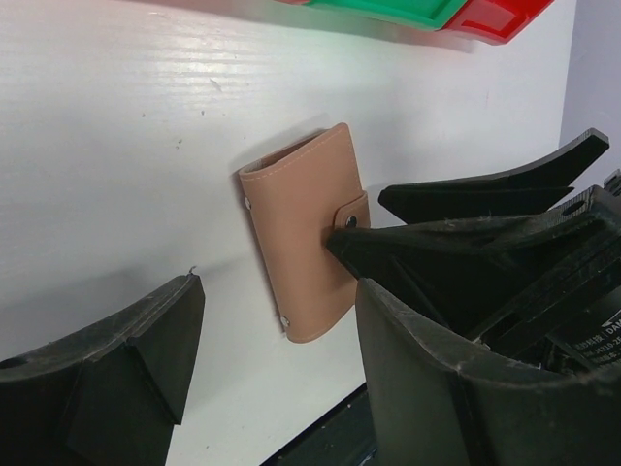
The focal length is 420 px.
which one closer to camera, the spot at 536,149 or the spot at 20,336?
(1) the spot at 20,336
(2) the spot at 536,149

1

which one closer to camera, the spot at 490,213 or the spot at 0,284?
(1) the spot at 0,284
(2) the spot at 490,213

1

which one closer to camera, the spot at 47,44 or the spot at 246,399?
(1) the spot at 47,44
(2) the spot at 246,399

1

The spot at 139,284 and the spot at 20,336: distance?
(1) 0.02 m
(2) 0.03 m
(3) 0.05 m

3

Give me the depth of the spot at 139,284.
(1) 0.17 m
(2) 0.10 m

1

